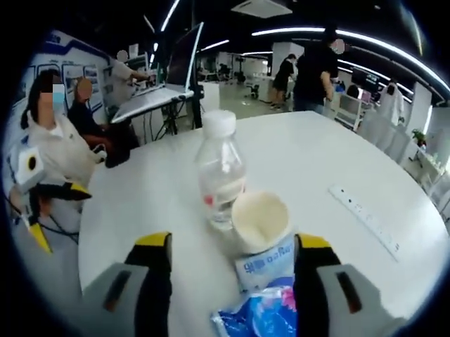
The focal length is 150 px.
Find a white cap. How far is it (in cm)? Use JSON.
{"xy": [219, 122], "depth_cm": 12.5}
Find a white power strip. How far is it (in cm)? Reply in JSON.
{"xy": [338, 192], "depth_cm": 28.1}
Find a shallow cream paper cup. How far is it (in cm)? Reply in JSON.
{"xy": [260, 217], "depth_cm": 16.2}
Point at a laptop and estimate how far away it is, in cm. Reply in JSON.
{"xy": [176, 89], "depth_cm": 44.4}
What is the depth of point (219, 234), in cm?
22.1
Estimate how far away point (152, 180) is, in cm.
31.7
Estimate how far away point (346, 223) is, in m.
0.216
